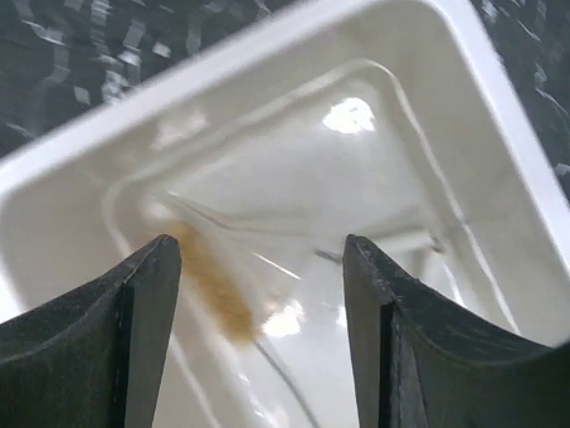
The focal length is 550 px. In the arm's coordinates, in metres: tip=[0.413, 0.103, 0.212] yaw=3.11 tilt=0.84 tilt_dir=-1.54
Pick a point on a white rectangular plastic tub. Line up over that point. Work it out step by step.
White rectangular plastic tub: pixel (384, 40)
Spot straight below the gripper: (291, 198)
Offset right in the picture: about 0.049 m
Offset up in the picture: about 0.080 m
Picture right, in the arm's axes = (cos(yaw), sin(yaw)) = (cos(3.11), sin(3.11)) = (-1.000, 0.032)
Picture up, in the arm's axes = (-sin(yaw), cos(yaw)) = (-0.032, -1.000)
Move = offset right * picture right + offset up * picture up = 0.049 * (-1.000, 0.032) + 0.080 * (-0.032, -1.000) = (-0.052, -0.078) m
Goal = tip + move = (0.413, 0.103) + (-0.052, -0.078) = (0.361, 0.025) m
Distance to move = sqrt((-0.052)^2 + (-0.078)^2) = 0.094 m
Already lined up (within 0.02 m)? 0.094 >= 0.02, so no
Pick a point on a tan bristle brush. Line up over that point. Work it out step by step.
Tan bristle brush: pixel (205, 273)
Spot straight below the gripper: (291, 198)
Offset right in the picture: about -0.055 m
Offset up in the picture: about -0.047 m
Picture right, in the arm's axes = (cos(yaw), sin(yaw)) = (cos(3.11), sin(3.11)) = (-1.000, 0.032)
Picture up, in the arm's axes = (-sin(yaw), cos(yaw)) = (-0.032, -1.000)
Move = offset right * picture right + offset up * picture up = -0.055 * (-1.000, 0.032) + (-0.047) * (-0.032, -1.000) = (0.057, 0.045) m
Goal = tip + move = (0.413, 0.103) + (0.057, 0.045) = (0.470, 0.148) m
Distance to move = sqrt(0.057^2 + 0.045^2) = 0.073 m
Already lined up (within 0.02 m)? 0.073 >= 0.02, so no
